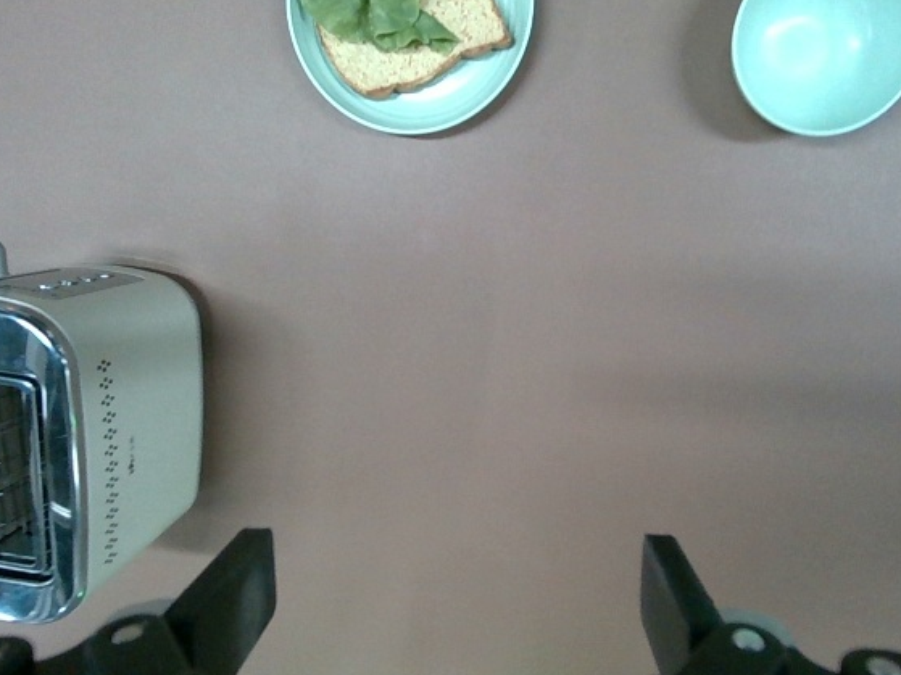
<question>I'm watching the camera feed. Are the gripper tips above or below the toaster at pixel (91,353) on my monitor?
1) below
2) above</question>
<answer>1</answer>
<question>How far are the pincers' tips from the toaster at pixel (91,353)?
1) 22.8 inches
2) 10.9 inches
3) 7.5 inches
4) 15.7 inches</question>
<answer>4</answer>
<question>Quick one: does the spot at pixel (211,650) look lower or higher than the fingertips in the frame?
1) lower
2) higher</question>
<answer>1</answer>
